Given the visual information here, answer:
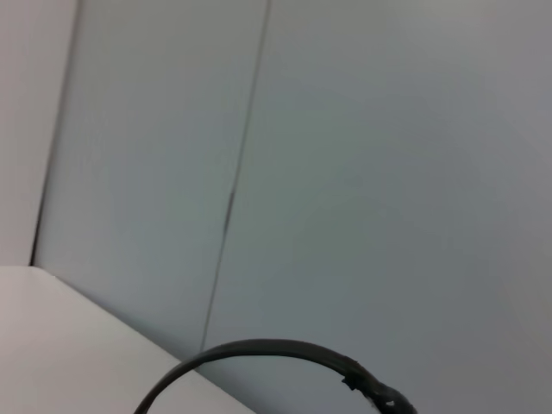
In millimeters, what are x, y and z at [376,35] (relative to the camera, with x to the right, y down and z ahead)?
(85, -155, 472)

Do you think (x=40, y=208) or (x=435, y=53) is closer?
(x=435, y=53)

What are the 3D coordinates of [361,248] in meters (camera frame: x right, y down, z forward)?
(0.072, 0.037, 0.469)

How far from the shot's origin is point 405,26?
1.486ft

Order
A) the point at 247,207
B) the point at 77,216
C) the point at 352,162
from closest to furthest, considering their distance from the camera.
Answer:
the point at 352,162, the point at 247,207, the point at 77,216

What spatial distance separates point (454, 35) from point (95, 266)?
55.3cm

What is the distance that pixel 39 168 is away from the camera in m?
0.793

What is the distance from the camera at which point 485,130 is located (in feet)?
1.321

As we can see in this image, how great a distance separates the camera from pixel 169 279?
64.0 cm

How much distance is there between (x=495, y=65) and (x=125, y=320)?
0.531 metres

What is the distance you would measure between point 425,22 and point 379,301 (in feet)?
0.786

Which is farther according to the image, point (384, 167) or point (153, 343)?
point (153, 343)

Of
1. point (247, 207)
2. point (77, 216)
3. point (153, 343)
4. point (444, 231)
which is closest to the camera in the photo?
point (444, 231)

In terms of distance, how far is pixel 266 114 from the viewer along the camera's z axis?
555mm

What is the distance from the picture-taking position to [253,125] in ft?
1.857

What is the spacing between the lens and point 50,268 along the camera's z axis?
807 millimetres

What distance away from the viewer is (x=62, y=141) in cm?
79.4

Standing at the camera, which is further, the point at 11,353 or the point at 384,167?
the point at 11,353

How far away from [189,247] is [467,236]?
1.092 feet

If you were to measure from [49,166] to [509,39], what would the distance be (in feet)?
2.192

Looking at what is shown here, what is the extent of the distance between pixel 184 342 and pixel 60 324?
14.9cm

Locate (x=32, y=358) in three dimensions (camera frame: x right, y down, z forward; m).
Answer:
(-0.249, 0.150, 0.526)

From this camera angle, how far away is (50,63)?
763 millimetres
